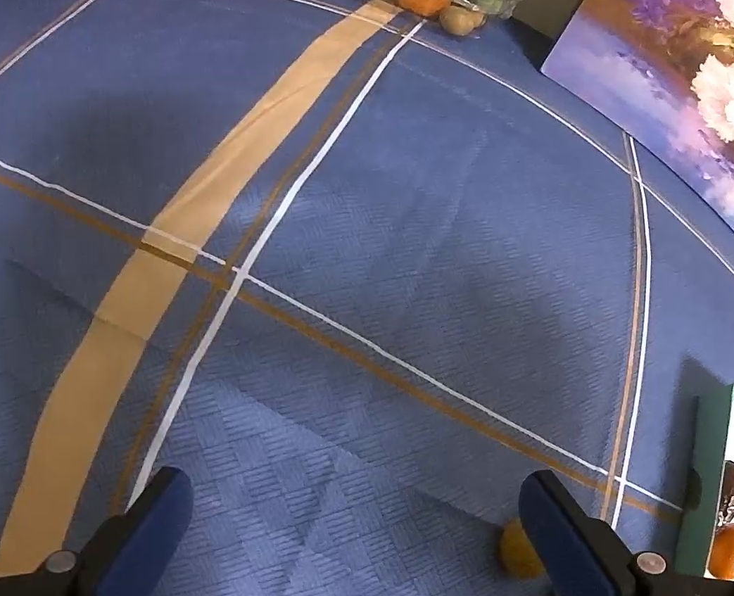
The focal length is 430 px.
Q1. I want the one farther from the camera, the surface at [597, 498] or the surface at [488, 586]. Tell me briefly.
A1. The surface at [597, 498] is the more distant one.

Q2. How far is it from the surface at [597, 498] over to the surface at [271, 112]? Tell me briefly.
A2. My estimate is 246 millimeters.

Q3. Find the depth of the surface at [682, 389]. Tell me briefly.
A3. Maybe 207 millimeters.

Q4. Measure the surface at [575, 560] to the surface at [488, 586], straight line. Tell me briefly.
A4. 84 millimeters or so.

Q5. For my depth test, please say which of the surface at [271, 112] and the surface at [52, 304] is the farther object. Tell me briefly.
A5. The surface at [271, 112] is further away.

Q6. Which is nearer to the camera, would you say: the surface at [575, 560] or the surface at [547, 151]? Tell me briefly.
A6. It's the surface at [575, 560].

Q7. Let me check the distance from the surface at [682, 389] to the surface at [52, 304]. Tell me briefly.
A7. Close to 327 millimeters.

